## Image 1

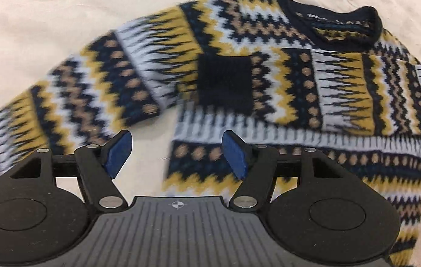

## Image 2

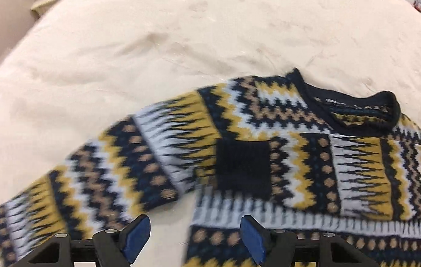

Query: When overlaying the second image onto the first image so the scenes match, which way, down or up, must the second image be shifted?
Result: up
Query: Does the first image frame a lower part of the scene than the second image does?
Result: yes
